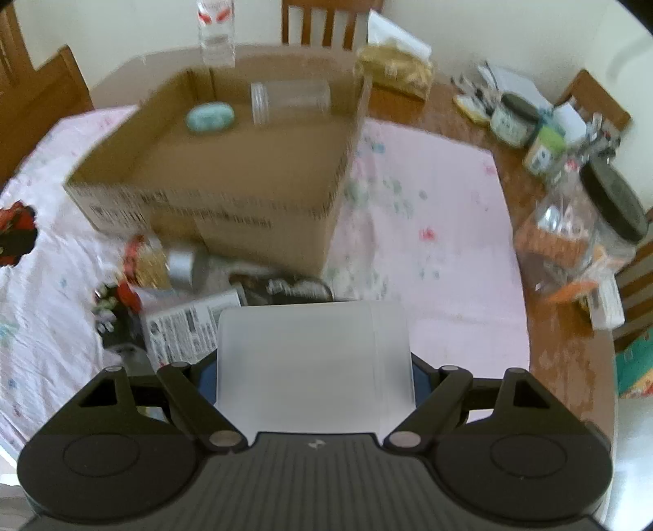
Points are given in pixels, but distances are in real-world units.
A straight line from the point at (x=258, y=153) to the point at (x=170, y=312) would be 18.9 centimeters long.
The depth of the point at (x=143, y=88) is 41.5 centimeters.
The actual distance between the point at (x=156, y=293) and the point at (x=263, y=329) is close to 16.6 centimeters.
Of the point at (x=258, y=153) and the point at (x=479, y=387), nearest the camera position is the point at (x=479, y=387).
The range offset of the point at (x=554, y=308) beyond the point at (x=170, y=312) is 3.7 centimeters.
Between the point at (x=263, y=329) and the point at (x=156, y=293), the nearer to the camera turns out to be the point at (x=263, y=329).
